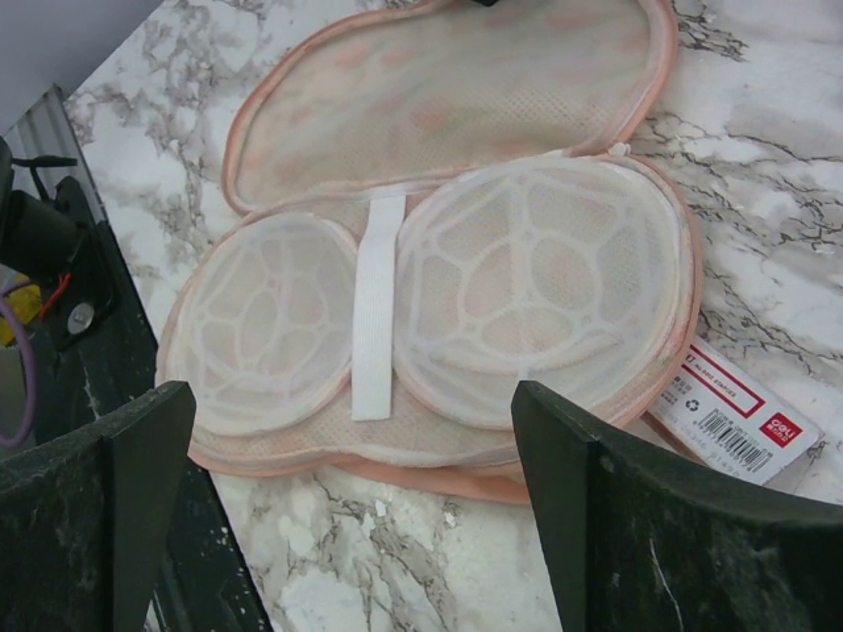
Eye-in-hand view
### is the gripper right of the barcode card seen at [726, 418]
No.

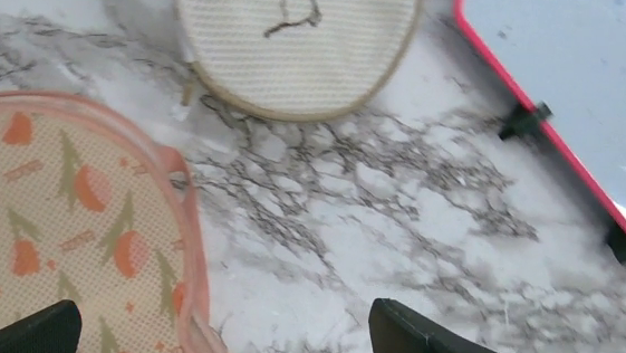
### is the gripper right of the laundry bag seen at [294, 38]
No.

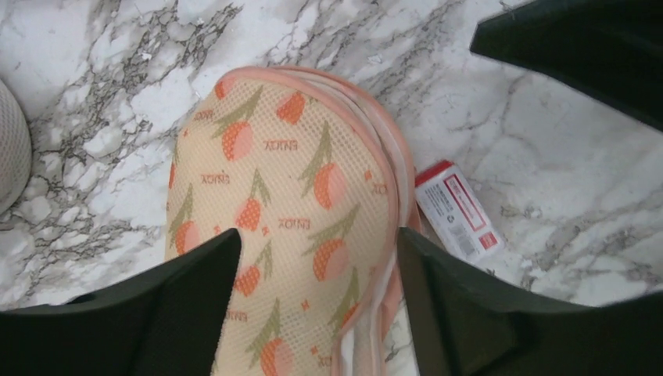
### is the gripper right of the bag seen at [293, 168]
Yes.

